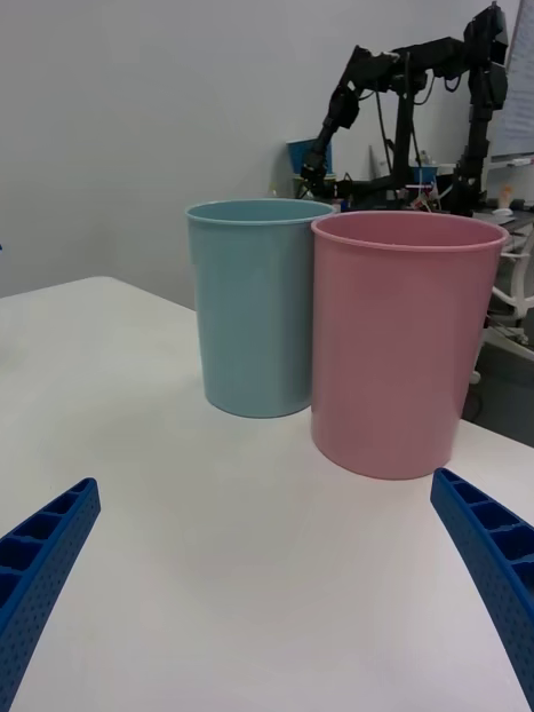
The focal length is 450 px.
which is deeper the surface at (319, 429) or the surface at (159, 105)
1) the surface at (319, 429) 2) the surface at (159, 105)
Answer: 2
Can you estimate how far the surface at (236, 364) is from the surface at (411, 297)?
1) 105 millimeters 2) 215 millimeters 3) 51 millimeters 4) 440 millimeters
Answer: 2
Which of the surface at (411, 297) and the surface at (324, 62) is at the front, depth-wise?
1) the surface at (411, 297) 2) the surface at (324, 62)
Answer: 1
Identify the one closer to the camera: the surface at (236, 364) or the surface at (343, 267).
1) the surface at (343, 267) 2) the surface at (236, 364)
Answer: 1
